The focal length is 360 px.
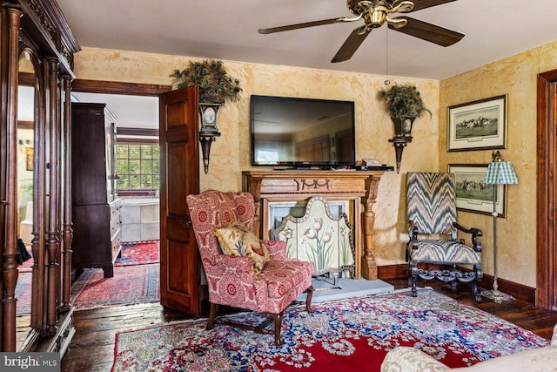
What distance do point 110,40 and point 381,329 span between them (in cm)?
350

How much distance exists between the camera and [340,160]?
4.22 m

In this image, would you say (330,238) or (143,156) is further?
(143,156)

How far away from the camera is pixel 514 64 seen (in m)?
3.72

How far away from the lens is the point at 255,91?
13.1ft

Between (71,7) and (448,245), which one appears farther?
(448,245)

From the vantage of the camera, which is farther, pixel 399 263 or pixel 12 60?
pixel 399 263

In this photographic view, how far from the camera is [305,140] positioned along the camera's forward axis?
4.07 metres

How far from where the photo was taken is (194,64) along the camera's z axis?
144 inches

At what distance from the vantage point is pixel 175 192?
347 cm

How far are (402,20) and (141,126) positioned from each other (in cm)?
727

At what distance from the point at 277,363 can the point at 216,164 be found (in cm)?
215

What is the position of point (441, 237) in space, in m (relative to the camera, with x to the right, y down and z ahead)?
(2.13, 0.67, 4.64)

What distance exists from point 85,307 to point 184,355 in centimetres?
154

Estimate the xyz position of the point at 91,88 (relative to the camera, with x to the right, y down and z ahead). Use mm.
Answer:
(-1818, -949, 3463)

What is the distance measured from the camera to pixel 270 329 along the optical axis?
2.90 m

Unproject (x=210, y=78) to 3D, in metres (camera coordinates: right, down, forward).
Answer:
(-0.70, -1.10, 3.64)

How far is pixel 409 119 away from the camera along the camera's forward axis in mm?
4348

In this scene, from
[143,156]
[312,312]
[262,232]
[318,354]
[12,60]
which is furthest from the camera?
[143,156]

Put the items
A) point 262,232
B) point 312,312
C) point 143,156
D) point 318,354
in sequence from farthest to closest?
point 143,156, point 262,232, point 312,312, point 318,354

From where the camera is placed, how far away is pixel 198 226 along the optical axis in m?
2.98

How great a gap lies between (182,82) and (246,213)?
1.55 metres

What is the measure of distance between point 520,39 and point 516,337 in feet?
8.56
